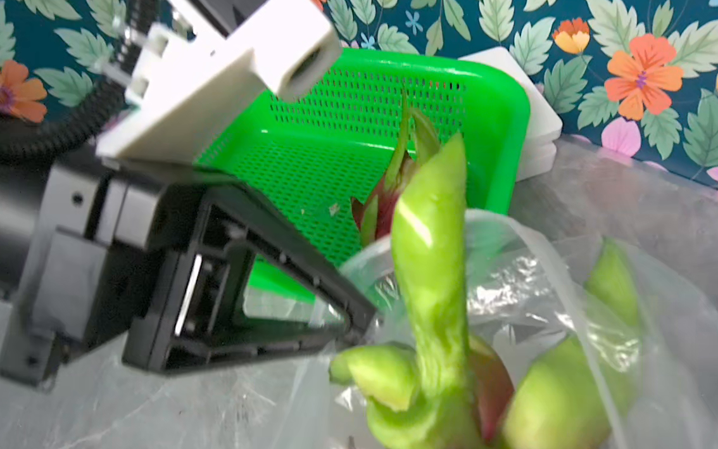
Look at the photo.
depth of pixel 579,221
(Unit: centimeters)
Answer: 39.7 cm or so.
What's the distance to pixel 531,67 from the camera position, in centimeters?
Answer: Somewhere near 47.9 cm.
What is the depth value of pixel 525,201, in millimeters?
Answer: Pixel 525,201 sits about 424 mm away.
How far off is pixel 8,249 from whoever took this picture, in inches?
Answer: 5.8 in or so.
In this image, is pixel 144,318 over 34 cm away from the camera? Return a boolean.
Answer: False
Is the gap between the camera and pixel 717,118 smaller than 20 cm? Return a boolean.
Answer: False
